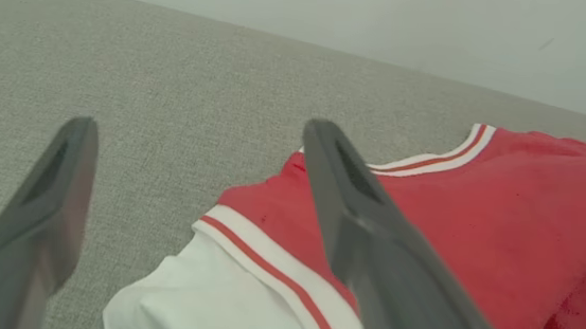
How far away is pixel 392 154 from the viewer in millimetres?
330

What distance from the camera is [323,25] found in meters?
0.635

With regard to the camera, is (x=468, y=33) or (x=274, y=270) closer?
(x=274, y=270)

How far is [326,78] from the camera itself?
398 millimetres

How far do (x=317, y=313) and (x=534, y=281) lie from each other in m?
0.083

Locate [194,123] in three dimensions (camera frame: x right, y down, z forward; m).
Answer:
(-0.059, -0.025, 0.303)

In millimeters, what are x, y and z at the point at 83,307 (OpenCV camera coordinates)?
(-83, 58, 198)

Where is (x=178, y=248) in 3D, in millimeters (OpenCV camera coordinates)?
(-51, 38, 231)

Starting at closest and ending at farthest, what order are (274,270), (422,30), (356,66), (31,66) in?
(274,270) < (31,66) < (356,66) < (422,30)

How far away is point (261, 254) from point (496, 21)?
0.529 m

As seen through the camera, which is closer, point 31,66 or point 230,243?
point 230,243

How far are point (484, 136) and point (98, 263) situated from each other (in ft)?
0.836

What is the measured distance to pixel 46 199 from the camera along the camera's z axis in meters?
0.077

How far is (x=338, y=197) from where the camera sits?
0.291 ft

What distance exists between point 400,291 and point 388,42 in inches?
23.71

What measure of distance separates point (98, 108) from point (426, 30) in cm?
45.6

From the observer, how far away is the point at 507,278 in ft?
0.676

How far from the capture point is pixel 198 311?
0.168m

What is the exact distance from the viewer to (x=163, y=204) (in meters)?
0.248

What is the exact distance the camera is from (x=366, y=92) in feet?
1.295

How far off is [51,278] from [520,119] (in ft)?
1.339

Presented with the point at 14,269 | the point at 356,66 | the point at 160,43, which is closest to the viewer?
the point at 14,269
